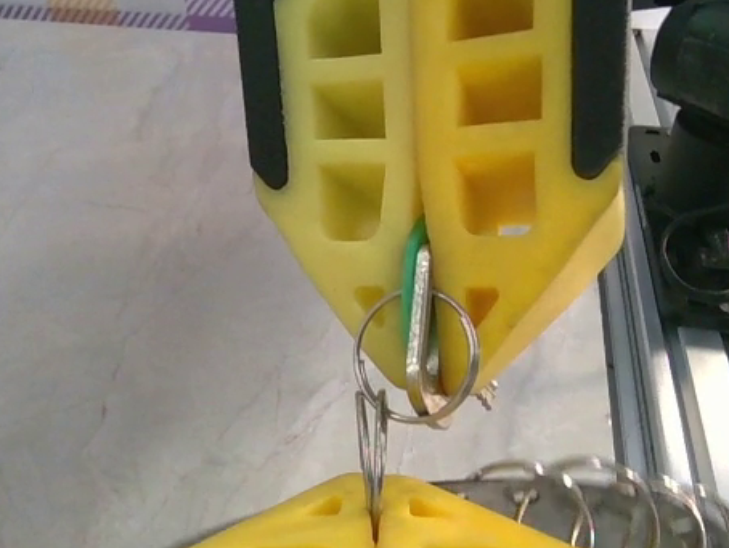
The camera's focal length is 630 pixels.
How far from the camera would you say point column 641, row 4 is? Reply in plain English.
In this image, the depth of point column 641, row 4 is roughly 4.8 in.
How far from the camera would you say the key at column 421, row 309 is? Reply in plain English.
In this image, the depth of the key at column 421, row 309 is roughly 3.3 in.
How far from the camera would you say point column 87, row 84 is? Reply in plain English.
In this image, the depth of point column 87, row 84 is roughly 21.9 in.
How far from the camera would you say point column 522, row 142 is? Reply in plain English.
In this image, the depth of point column 522, row 142 is roughly 3.1 in.
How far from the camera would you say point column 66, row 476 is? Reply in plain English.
In this image, the depth of point column 66, row 476 is roughly 10.8 in.
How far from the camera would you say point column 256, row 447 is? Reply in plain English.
In this image, the depth of point column 256, row 447 is roughly 11.2 in.
